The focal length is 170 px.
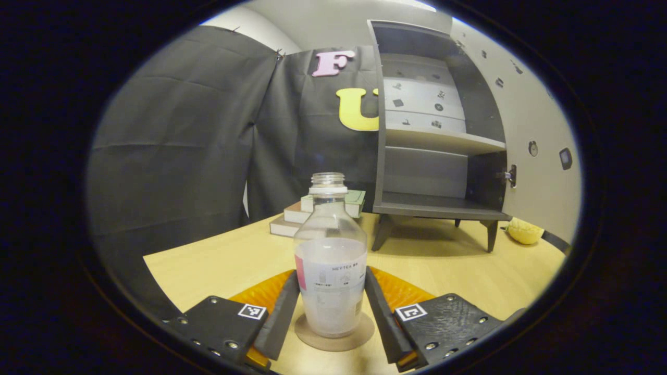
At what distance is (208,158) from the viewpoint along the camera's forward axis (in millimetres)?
669

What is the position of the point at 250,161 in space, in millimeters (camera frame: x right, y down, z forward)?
(-518, -202, 943)

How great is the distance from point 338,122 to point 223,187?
0.754 m

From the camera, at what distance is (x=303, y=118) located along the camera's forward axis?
886mm

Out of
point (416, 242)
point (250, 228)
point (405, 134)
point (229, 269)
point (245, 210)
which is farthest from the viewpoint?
point (245, 210)

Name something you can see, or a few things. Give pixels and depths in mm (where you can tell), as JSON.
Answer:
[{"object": "round brown coaster", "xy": [360, 336]}, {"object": "dark cabinet", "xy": [437, 208], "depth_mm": 342}]

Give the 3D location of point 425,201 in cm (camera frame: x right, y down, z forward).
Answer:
(27.7, 4.0, 43.8)

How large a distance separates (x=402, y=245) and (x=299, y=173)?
2.308 ft

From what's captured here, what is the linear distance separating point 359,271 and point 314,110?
3.184ft

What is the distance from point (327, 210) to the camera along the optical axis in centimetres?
12.1

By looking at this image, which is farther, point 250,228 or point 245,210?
point 245,210

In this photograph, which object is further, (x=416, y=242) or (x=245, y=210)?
(x=245, y=210)

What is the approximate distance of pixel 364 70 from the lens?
0.774m

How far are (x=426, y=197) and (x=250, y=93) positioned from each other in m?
1.179

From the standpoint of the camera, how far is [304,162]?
0.916 meters

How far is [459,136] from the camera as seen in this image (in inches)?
11.59

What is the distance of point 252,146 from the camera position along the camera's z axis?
0.935m

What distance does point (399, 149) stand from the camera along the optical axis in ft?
1.913
